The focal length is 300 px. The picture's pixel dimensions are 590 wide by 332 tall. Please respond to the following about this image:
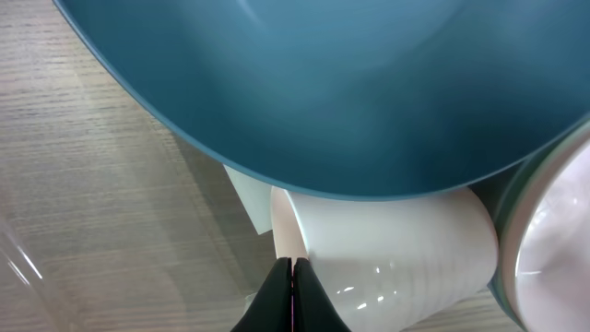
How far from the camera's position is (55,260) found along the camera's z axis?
0.165m

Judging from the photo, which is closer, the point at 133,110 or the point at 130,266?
the point at 133,110

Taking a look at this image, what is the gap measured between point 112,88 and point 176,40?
0.175 ft

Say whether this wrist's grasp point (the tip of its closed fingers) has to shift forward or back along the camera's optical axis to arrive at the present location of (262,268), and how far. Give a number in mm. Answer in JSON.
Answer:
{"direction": "forward", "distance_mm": 86}

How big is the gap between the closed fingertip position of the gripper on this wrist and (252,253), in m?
0.088

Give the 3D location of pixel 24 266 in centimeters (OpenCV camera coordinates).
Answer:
(-15.0, 5.6, 16.4)

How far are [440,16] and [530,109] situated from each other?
0.202 feet

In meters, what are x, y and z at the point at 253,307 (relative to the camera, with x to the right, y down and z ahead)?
(-0.009, 0.030, 0.064)

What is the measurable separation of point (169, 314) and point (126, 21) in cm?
16.2

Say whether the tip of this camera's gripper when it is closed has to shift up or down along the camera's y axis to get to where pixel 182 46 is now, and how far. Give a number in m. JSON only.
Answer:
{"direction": "up", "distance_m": 0.082}

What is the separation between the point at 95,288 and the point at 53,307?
0.087 feet

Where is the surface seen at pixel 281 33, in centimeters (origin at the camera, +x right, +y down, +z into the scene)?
(-0.7, -6.2, 14.0)

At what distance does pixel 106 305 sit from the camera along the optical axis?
17.5cm

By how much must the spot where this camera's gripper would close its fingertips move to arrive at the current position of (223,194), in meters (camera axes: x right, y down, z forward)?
(-0.039, -0.018, 0.072)

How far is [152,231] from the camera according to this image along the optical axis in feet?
0.549

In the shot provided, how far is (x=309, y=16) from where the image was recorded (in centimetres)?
14.0

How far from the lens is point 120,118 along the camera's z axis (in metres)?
0.151

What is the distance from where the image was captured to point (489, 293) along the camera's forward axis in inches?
8.14

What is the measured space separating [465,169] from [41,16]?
197 mm

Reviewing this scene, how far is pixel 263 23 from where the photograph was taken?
0.138 metres

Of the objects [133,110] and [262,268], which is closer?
[133,110]

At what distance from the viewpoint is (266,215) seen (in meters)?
0.172

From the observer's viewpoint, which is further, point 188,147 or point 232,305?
point 232,305

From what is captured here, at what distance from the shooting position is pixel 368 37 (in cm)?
14.5

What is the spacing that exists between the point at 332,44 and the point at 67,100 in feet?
0.436
